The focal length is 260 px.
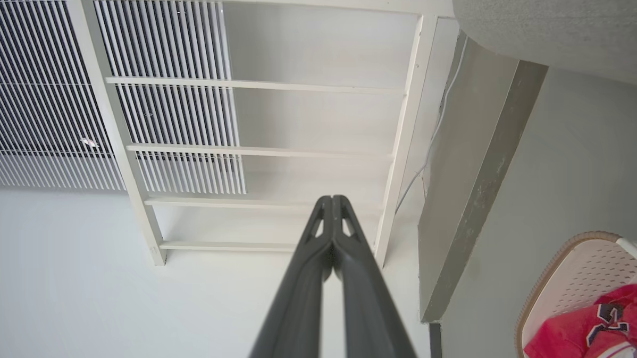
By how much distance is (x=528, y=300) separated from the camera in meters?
0.383

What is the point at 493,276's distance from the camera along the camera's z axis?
2.187 ft

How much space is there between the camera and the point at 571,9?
0.522 ft

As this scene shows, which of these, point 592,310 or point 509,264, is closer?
point 592,310

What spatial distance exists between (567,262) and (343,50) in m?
0.793

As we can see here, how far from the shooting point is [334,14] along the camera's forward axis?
80.5cm

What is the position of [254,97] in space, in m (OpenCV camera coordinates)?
(-0.226, -0.291, 0.934)

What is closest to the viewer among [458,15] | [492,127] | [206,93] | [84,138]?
[458,15]

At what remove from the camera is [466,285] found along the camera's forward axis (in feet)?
2.581

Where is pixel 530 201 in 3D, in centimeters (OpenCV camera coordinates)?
(47.3, 5.0, 55.3)

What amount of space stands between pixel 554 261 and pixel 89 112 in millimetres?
1286

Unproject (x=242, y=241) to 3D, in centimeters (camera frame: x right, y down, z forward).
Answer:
(-28.2, 23.5, 97.3)

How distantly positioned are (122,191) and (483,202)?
129.3 centimetres

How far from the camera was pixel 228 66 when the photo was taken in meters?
0.703

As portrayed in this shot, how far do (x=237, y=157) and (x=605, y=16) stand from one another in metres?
0.858

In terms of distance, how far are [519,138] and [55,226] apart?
1.564 metres

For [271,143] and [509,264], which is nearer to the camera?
[509,264]

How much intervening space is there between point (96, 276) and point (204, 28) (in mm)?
946

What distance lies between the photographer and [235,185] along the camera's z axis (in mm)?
937

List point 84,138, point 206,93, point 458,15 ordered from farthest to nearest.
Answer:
point 84,138
point 206,93
point 458,15

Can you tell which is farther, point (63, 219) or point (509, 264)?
point (63, 219)

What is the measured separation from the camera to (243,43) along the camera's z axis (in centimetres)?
85.2

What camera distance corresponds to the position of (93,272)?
0.936 metres
